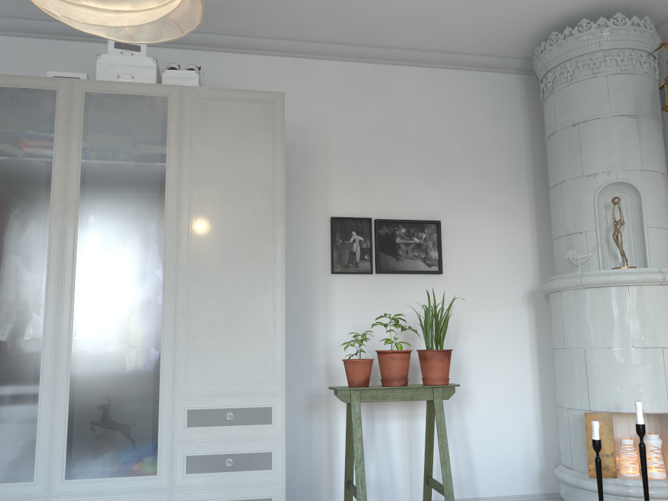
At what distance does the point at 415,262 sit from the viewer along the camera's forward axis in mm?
3513

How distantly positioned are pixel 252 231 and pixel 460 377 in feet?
5.38

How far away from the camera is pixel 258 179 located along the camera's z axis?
2672 mm

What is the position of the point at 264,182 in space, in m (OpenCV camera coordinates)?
(-0.32, -0.36, 2.68)

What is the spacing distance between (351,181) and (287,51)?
890 mm

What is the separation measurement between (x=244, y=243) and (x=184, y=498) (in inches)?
43.7

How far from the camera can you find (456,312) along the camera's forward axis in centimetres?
353

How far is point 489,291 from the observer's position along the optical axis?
11.8ft

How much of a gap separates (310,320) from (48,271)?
1.44 m

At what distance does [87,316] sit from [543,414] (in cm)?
358

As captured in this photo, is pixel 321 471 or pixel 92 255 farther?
pixel 92 255

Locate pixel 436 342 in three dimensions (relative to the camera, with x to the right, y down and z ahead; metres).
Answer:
(0.53, 0.42, 3.03)

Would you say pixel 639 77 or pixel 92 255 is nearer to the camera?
pixel 639 77

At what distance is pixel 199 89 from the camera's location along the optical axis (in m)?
2.68

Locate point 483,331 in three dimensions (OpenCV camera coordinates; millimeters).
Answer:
(917, 428, 3542)

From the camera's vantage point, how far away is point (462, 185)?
12.0ft

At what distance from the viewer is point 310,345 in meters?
3.34

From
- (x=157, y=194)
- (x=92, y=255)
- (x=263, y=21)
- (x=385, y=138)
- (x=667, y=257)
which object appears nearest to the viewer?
(x=667, y=257)

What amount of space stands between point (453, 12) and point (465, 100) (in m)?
0.64

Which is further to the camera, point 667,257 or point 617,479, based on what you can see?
point 667,257

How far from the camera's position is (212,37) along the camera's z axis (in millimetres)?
3416

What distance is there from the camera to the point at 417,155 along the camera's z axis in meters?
3.63

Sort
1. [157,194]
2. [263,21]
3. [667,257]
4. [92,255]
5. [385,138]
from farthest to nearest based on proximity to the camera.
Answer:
1. [157,194]
2. [92,255]
3. [385,138]
4. [263,21]
5. [667,257]
